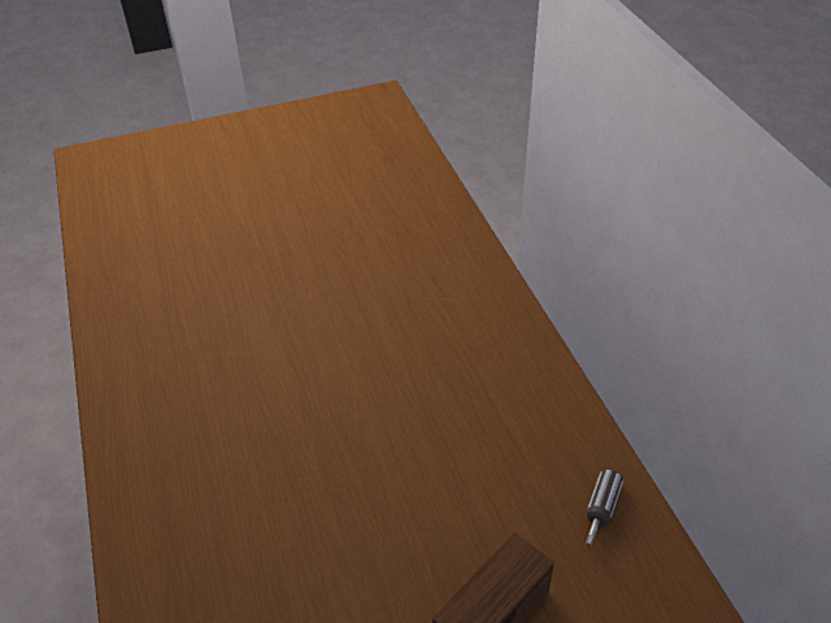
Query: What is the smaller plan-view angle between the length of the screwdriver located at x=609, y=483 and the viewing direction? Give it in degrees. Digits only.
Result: 25
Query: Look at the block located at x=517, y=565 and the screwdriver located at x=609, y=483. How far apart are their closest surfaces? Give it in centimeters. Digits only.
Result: 6.4
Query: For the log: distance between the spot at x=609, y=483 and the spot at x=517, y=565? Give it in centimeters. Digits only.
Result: 16.5
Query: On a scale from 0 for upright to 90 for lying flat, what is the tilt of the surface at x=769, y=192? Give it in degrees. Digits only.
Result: 0
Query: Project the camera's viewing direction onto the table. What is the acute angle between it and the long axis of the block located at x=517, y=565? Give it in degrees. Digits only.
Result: 45
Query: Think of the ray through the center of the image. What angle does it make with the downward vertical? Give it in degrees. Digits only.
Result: 45
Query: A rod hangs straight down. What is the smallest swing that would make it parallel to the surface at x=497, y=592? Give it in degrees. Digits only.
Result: 90
